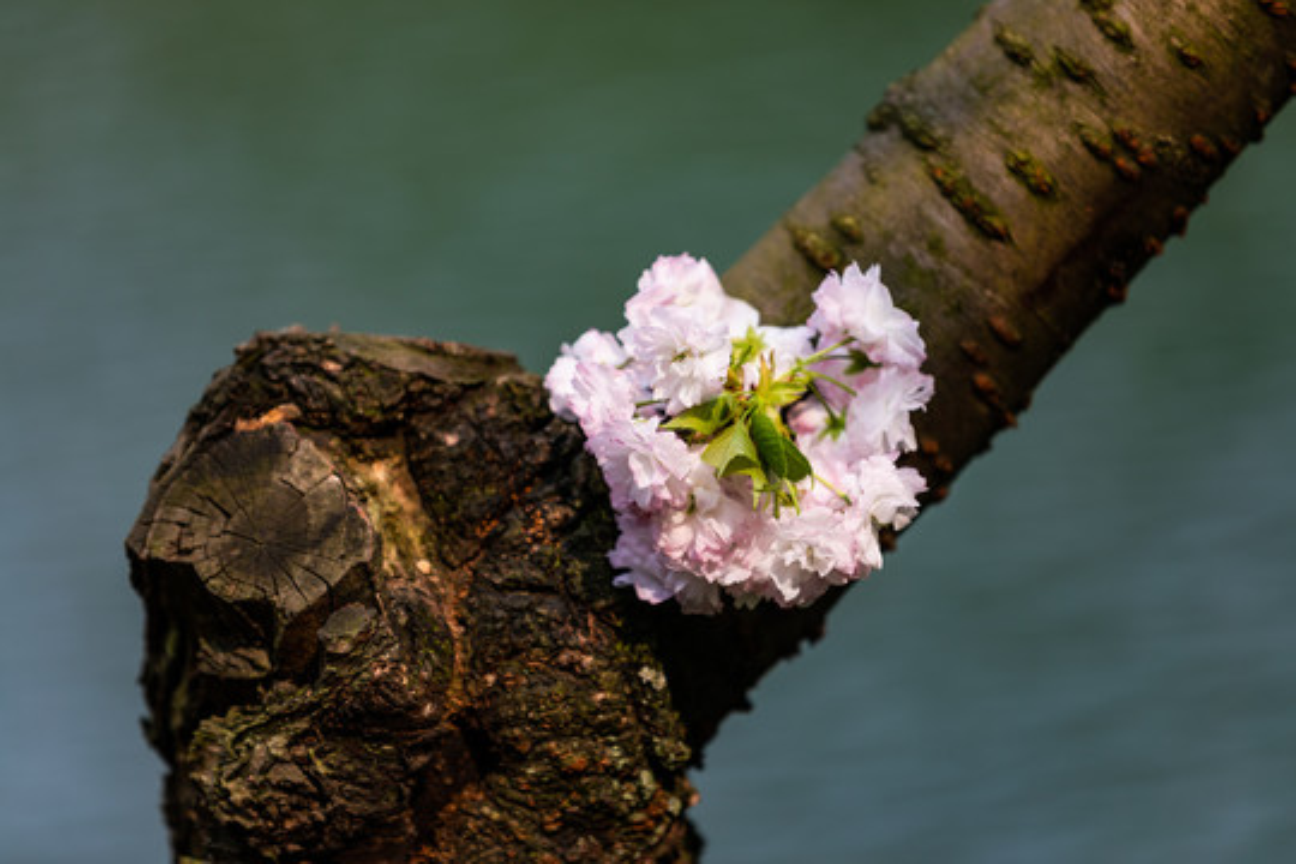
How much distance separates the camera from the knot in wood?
67.1cm.
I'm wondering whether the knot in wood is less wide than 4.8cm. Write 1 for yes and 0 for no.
0
